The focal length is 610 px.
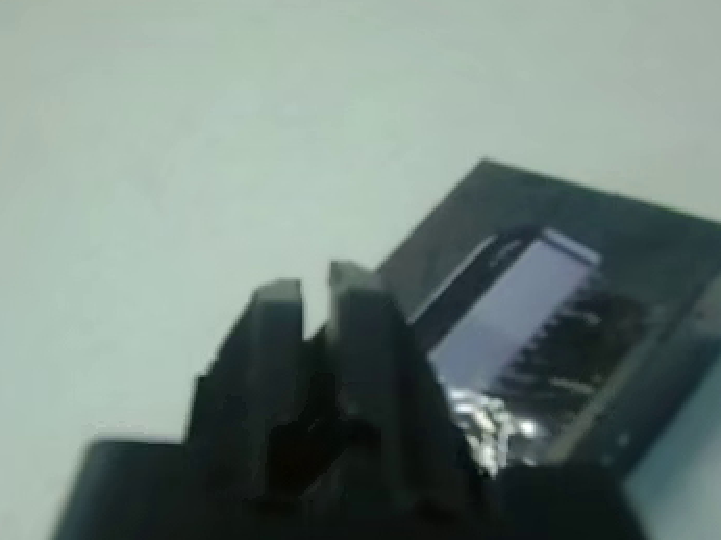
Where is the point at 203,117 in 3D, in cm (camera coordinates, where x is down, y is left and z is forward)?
(-6.0, 6.3, 24.8)

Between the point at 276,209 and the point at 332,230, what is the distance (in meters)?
0.025

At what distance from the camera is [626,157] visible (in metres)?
0.158

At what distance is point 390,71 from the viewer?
8.60 inches

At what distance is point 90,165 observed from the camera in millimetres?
259

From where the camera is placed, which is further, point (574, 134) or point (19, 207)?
point (19, 207)

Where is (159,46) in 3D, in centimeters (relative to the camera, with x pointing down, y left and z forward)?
(-10.8, 9.9, 30.7)

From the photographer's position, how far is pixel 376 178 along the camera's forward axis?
18.7 centimetres

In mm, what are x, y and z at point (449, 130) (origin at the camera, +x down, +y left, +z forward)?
(-40, -26, 189)

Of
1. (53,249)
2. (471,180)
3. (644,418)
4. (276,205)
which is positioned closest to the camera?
(644,418)

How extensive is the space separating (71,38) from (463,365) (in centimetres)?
34.8

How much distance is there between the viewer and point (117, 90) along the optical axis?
0.293 m

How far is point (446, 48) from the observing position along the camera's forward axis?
0.216 meters

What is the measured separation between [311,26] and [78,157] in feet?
0.376

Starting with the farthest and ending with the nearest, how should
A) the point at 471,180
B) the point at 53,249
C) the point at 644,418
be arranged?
the point at 53,249
the point at 471,180
the point at 644,418

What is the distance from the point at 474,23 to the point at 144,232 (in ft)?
0.432

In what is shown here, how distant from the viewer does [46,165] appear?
0.275 m

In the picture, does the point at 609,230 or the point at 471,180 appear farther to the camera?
the point at 471,180

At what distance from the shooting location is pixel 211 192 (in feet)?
0.698

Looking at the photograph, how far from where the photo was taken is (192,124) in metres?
0.247

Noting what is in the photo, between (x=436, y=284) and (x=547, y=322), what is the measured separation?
23 millimetres

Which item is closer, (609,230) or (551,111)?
(609,230)
